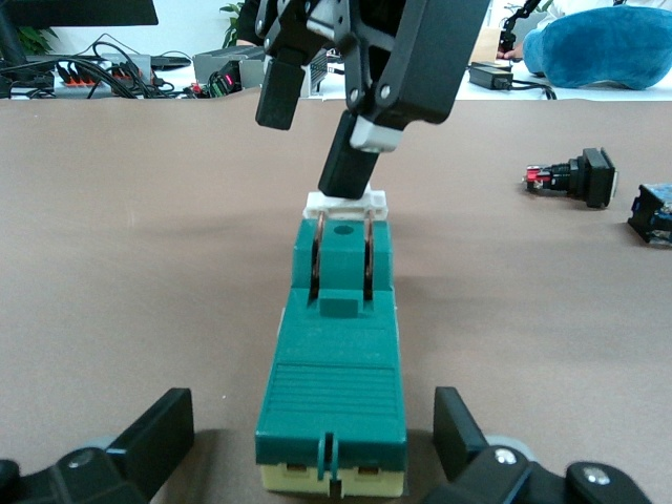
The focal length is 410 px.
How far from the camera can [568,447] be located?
0.472 ft

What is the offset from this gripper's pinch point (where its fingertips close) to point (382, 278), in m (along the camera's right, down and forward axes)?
(0.028, -0.053, 0.003)

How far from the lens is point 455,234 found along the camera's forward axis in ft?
0.910

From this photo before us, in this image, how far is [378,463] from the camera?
116mm

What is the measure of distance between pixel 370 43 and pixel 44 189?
0.318 meters

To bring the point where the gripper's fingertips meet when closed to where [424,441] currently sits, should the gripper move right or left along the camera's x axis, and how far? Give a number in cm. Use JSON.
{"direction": "right", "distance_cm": 4.1}

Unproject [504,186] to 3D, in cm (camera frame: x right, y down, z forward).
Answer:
(14.3, -6.1, 35.2)

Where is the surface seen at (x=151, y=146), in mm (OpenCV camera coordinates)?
(-207, -121, 446)

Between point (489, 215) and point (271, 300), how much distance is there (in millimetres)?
180

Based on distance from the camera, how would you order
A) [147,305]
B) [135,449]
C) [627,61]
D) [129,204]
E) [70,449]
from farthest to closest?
[627,61], [129,204], [147,305], [70,449], [135,449]

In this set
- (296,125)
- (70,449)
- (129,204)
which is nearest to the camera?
(70,449)

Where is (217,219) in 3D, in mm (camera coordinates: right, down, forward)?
(-88, -26, 294)

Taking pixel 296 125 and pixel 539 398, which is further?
pixel 296 125

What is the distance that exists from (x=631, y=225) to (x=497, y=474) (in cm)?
26.8

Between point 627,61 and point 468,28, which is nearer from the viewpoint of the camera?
point 468,28

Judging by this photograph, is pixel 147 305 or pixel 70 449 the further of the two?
pixel 147 305

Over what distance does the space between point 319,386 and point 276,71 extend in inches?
7.53

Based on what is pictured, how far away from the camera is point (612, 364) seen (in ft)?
0.582

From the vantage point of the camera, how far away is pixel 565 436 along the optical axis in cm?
14.8

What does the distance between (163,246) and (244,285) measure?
2.93 inches

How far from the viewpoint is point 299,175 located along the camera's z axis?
0.372 metres

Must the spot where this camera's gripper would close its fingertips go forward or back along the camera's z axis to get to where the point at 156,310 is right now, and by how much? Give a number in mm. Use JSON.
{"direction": "forward", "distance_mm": 44}

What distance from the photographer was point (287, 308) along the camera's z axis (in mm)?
159

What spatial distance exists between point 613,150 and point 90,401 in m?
0.515

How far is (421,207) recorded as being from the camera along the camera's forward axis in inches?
12.42

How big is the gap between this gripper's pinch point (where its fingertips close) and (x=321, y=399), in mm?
45

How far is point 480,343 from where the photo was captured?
0.188 meters
